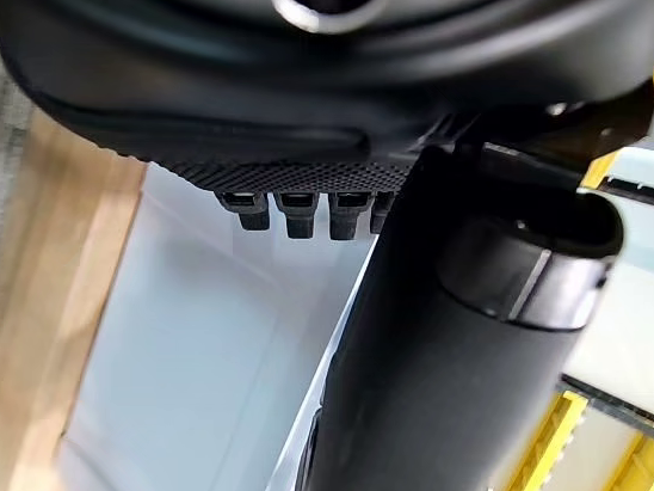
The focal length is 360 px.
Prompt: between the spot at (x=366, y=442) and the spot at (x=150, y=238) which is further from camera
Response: That would be the spot at (x=150, y=238).

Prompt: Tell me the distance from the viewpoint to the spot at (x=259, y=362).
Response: Roughly 10.8 inches.

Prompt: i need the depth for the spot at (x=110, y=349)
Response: About 15.4 inches.

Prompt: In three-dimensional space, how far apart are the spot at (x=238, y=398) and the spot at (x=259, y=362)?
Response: Roughly 1.4 inches.

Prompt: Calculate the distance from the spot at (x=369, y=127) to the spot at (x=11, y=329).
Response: The distance is about 21.8 inches.

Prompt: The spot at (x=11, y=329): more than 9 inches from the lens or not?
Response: yes

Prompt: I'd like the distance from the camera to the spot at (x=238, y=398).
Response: It's 11.1 inches away.

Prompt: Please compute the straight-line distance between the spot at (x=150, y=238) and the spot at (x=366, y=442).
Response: Just about 14.3 inches.

